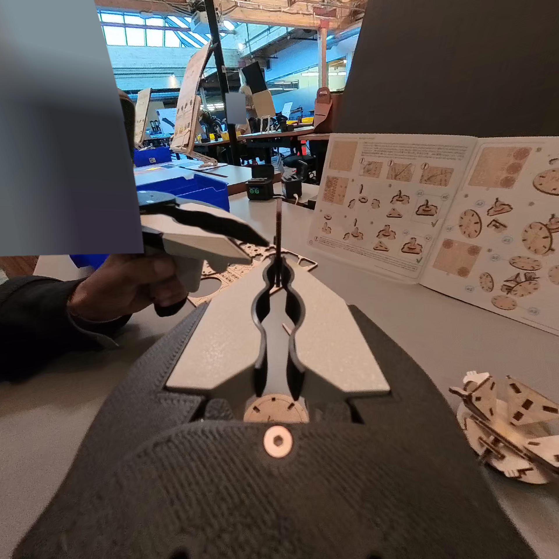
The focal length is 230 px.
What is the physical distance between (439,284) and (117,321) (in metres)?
0.38

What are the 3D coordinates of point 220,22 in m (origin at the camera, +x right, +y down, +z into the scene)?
(-1.231, -5.364, 4.896)

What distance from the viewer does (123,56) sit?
4.76 meters

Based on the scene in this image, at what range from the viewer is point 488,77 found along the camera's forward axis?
0.25 m

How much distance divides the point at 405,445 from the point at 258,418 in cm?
16.4

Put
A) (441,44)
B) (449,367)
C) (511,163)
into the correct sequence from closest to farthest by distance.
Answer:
(449,367)
(511,163)
(441,44)

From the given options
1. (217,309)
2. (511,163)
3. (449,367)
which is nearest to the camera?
(217,309)

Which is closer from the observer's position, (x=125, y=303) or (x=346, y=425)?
(x=346, y=425)

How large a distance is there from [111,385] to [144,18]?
288.14 inches

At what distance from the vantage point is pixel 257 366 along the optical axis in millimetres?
70

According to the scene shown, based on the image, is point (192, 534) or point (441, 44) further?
point (441, 44)

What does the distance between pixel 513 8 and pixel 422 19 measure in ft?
0.32

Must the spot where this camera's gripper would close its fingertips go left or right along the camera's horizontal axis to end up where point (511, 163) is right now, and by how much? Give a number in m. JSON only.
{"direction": "right", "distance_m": 0.229}

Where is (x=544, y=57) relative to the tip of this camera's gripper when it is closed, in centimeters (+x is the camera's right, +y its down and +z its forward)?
(25.3, -19.8, 7.1)

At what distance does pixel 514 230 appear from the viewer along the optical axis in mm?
236

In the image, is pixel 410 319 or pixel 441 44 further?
pixel 441 44

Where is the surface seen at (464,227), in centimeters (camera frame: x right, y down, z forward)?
(20.8, -5.9, 26.4)

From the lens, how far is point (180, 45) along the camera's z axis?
5.00 meters

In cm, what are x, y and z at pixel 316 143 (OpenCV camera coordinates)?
(36.4, -133.3, 229.7)

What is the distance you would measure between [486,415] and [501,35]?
0.37 metres

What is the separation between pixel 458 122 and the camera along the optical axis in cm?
27.5

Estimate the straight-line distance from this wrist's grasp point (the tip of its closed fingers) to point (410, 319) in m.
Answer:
0.19

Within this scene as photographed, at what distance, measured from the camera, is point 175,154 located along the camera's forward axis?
4802mm

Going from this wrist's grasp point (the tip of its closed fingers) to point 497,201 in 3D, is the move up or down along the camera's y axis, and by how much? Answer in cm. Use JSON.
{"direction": "up", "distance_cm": 6.6}

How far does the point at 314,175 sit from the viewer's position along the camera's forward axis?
264.6 centimetres

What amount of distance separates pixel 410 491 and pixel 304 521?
2.0 centimetres

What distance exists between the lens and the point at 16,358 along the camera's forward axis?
0.766 feet
